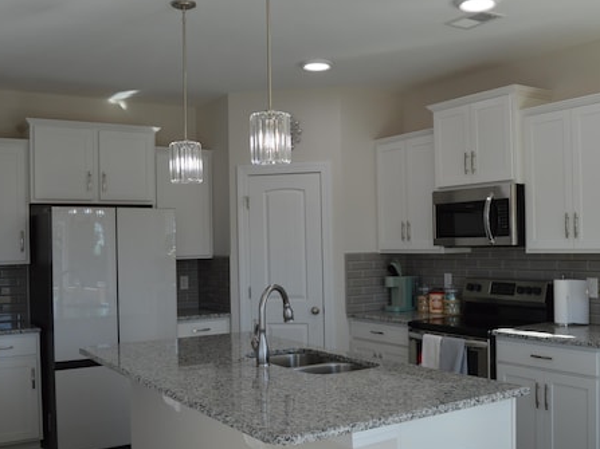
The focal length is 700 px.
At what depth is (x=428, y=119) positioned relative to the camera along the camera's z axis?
545cm

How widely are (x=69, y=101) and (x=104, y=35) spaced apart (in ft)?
5.94

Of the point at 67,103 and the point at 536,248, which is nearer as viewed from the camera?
the point at 536,248

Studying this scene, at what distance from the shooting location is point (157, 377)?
112 inches

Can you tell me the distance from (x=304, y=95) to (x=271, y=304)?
1634 mm

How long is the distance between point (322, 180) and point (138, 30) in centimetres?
194

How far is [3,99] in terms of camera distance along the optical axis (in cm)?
543

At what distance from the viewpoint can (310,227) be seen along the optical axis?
538 centimetres

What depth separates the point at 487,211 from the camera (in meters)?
4.33

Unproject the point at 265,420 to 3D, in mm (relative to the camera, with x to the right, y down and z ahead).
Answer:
(-106, 599, 2135)

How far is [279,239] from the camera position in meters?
5.44

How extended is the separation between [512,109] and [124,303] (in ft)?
9.58

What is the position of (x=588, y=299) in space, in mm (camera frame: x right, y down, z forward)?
(1747, 455, 4180)

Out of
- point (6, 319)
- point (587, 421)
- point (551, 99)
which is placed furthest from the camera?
point (6, 319)

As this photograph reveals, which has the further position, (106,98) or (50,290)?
(106,98)

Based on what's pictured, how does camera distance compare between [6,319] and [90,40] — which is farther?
[6,319]

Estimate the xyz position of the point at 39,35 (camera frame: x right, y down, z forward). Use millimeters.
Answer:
(-1455, -1058, 4022)

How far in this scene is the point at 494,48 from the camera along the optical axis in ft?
14.3

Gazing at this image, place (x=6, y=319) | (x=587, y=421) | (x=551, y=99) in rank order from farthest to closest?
(x=6, y=319)
(x=551, y=99)
(x=587, y=421)

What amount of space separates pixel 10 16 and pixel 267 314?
2716 millimetres

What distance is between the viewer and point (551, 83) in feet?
14.6

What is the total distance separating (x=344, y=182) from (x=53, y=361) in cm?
244

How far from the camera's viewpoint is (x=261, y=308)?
3.03m
